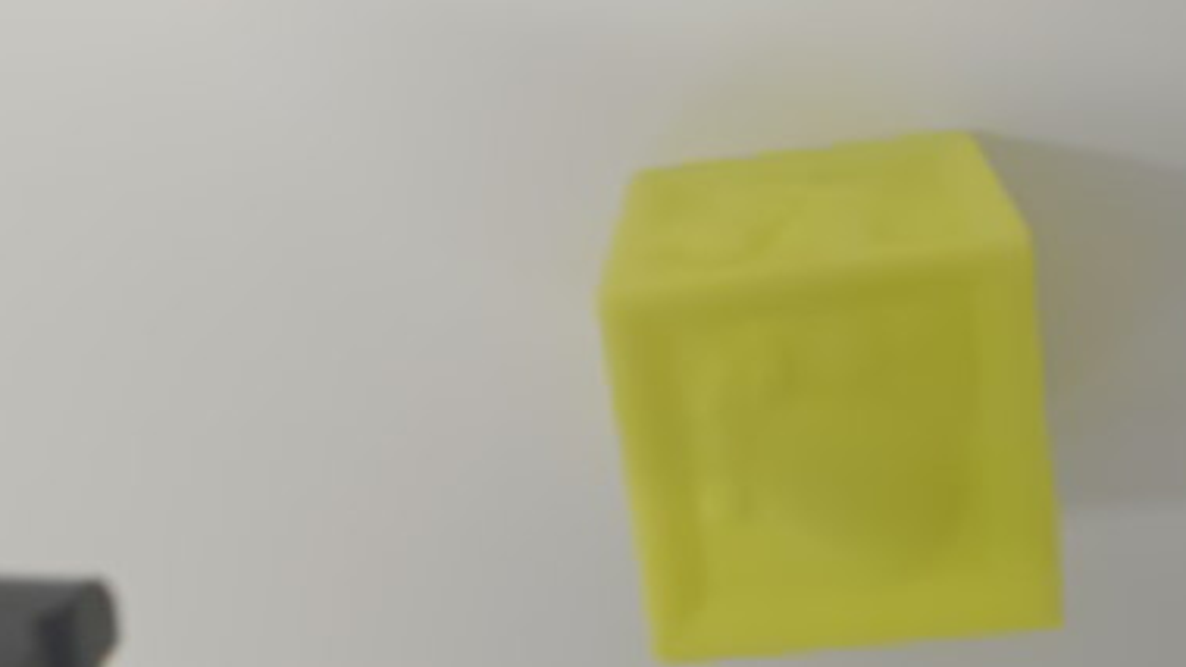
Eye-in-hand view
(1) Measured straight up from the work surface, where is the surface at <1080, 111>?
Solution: 0 millimeters
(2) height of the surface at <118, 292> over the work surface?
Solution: 0 millimeters
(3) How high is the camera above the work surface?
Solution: 235 millimeters
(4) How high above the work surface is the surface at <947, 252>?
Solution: 48 millimeters
